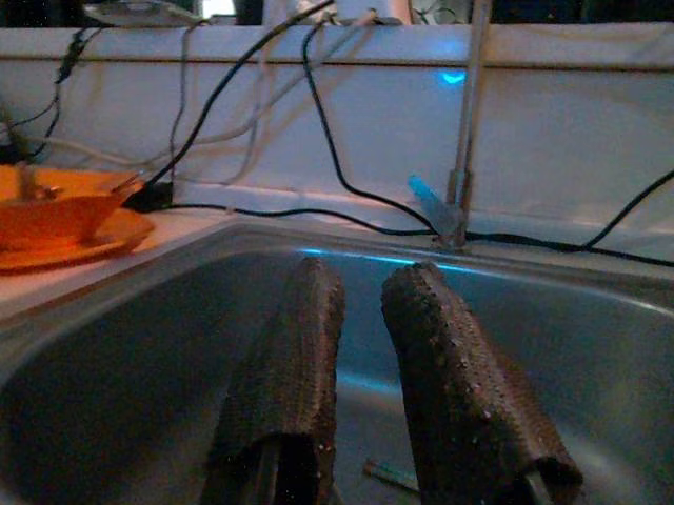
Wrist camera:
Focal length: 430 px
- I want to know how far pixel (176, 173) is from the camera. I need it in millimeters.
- 613 mm
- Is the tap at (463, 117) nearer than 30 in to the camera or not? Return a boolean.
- True
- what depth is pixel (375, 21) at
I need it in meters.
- 0.460 m
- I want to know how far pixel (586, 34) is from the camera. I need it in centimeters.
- 41.7 cm
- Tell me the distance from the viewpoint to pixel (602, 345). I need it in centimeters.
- 39.7 cm
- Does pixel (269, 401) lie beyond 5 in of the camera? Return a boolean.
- False
